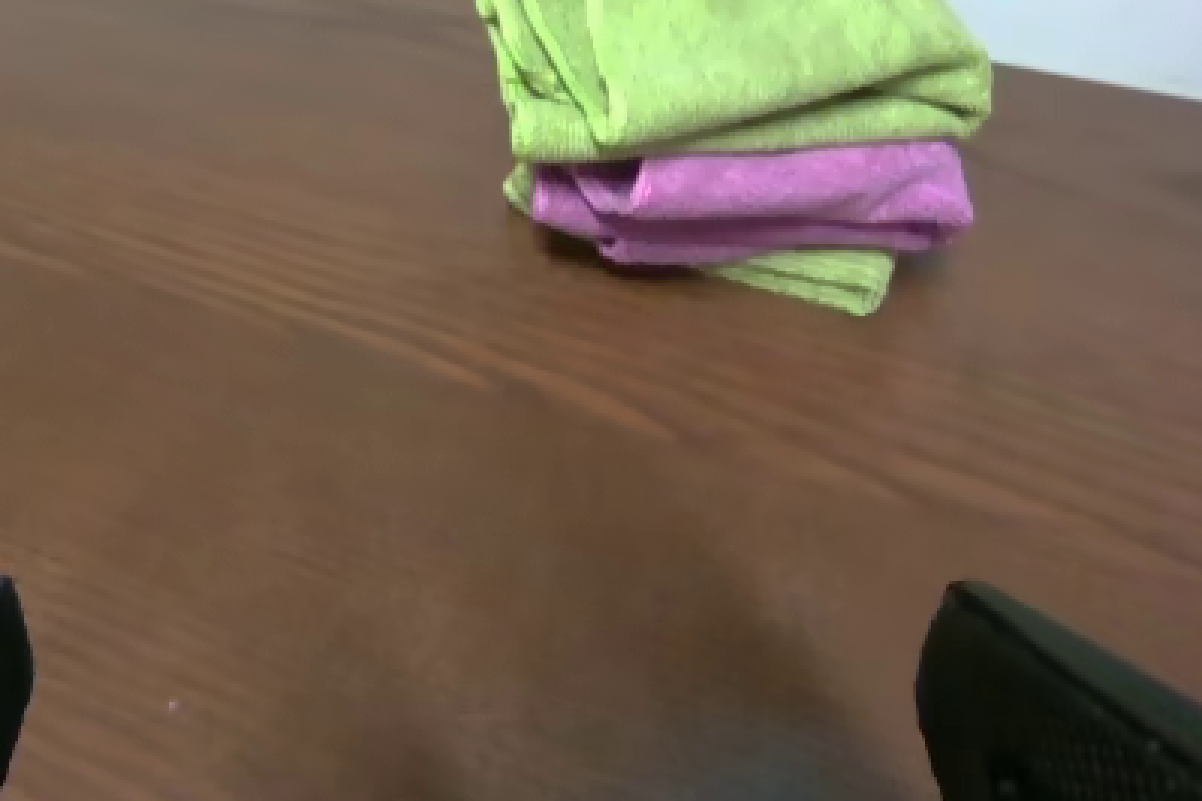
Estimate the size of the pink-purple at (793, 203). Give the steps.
Physical size ≈ 14.7 cm
Edges: (537, 219), (967, 193)
Size in the image = sqrt((967 - 537)^2 + (219 - 193)^2) = 431 px
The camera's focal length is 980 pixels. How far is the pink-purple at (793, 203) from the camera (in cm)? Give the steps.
Depth = focal length * physical size / size in the image = 980 * 14.7 / 431 = 33.4 cm
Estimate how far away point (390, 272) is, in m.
0.38
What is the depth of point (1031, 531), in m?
0.30
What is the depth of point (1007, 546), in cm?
29.0
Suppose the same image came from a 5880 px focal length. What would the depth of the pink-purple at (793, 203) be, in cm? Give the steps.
Depth = focal length * physical size / size in the image = 5880 * 14.7 / 431 = 200.5 cm
